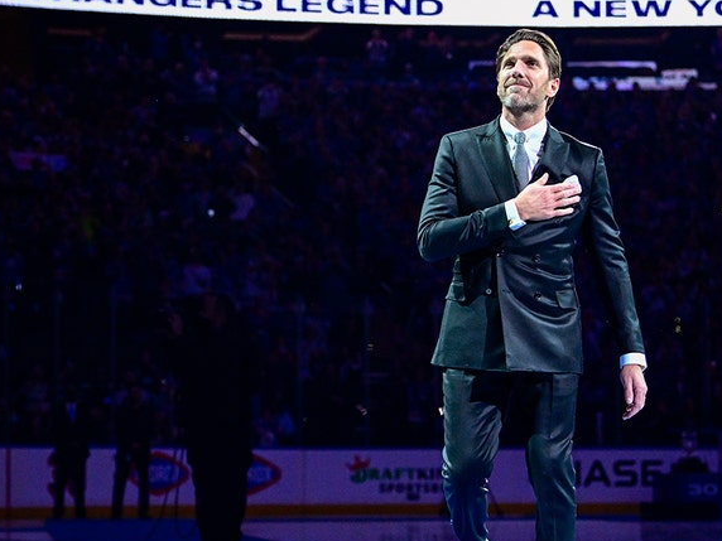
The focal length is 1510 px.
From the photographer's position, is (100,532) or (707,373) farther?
(707,373)

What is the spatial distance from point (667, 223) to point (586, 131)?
292 centimetres

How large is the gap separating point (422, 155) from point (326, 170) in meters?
1.61

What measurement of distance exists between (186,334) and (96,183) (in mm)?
12875

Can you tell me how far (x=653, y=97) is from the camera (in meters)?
27.2

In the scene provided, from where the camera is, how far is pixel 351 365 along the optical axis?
63.3 feet

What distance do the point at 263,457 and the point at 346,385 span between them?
4.55ft

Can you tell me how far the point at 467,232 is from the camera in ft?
16.1

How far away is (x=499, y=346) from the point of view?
4.99 meters

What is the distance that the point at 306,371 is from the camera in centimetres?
1864

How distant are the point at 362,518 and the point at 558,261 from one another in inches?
507

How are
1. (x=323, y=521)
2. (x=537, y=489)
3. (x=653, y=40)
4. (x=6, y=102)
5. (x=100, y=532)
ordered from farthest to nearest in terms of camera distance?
(x=653, y=40) > (x=6, y=102) > (x=323, y=521) > (x=100, y=532) > (x=537, y=489)

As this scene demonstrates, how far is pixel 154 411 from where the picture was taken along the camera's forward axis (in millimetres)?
19095

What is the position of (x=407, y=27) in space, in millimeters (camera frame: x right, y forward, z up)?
(892, 29203, 4717)

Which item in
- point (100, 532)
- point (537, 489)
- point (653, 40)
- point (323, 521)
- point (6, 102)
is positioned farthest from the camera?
point (653, 40)

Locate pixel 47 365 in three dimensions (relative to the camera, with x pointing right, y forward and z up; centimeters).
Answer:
(-382, 1842, -115)

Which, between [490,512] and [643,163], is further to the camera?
[643,163]

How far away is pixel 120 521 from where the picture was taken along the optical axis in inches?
626

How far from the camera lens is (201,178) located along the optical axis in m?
23.8

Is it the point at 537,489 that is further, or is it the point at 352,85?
the point at 352,85

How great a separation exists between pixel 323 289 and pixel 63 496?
5546 mm

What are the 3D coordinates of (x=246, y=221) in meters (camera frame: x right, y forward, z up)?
(-1.74, 23.03, 0.75)

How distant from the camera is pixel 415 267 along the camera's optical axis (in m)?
22.0
